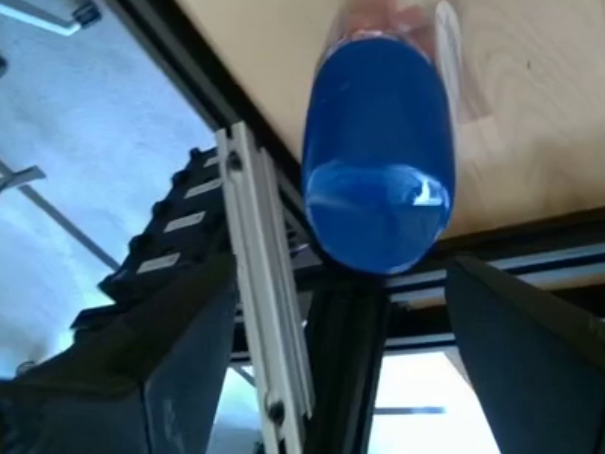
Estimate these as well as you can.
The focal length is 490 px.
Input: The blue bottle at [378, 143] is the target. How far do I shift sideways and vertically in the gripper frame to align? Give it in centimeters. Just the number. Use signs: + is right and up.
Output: 0.7, 2.6
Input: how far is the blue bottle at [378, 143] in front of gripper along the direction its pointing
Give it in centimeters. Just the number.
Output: 1.0
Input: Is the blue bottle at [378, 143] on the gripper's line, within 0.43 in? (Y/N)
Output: N.
